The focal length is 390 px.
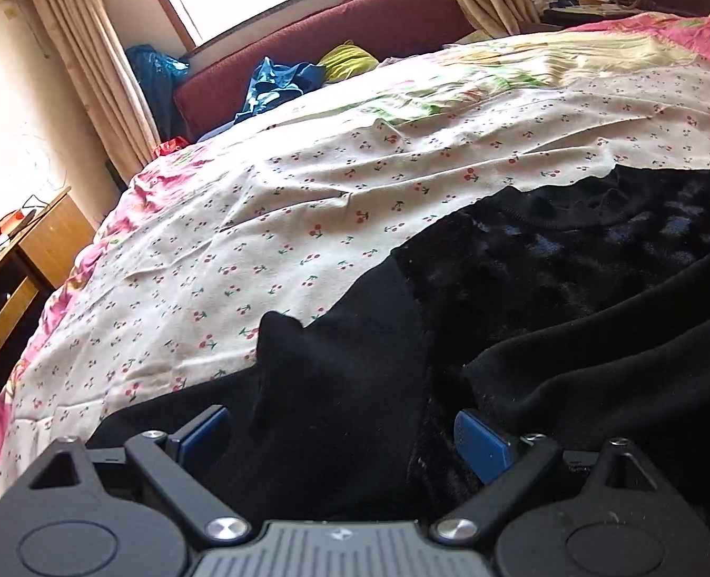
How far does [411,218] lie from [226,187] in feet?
0.95

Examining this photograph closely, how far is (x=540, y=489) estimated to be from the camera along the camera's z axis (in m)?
0.07

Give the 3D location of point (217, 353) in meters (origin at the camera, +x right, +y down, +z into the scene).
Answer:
(-0.103, 0.048, 0.280)

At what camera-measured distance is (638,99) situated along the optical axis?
1.168ft

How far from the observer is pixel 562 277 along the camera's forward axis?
21.5cm

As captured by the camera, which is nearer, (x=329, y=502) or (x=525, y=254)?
(x=329, y=502)

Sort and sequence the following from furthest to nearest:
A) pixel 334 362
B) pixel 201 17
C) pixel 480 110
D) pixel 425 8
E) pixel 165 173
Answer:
pixel 201 17, pixel 425 8, pixel 165 173, pixel 480 110, pixel 334 362

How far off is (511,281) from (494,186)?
0.14m

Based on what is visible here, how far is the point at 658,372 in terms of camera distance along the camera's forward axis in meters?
0.13

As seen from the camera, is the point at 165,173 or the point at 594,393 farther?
the point at 165,173

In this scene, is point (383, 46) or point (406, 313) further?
point (383, 46)

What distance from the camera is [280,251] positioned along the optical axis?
36.2cm

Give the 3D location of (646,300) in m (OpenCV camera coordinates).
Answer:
(0.150, 0.003, 0.162)

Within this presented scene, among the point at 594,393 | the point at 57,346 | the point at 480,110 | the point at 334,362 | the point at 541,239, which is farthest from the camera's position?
the point at 480,110

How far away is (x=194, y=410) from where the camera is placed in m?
0.24

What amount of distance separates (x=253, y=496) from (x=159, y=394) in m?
0.14

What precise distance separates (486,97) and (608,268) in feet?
1.33

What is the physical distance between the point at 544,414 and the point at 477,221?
16.3 cm

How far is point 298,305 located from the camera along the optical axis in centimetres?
29.2

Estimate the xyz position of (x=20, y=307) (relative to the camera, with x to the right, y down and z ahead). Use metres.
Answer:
(-1.030, 0.034, 0.886)

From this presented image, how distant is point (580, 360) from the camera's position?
0.17 metres

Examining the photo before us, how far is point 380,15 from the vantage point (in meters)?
1.64

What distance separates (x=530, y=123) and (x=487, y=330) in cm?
30.5
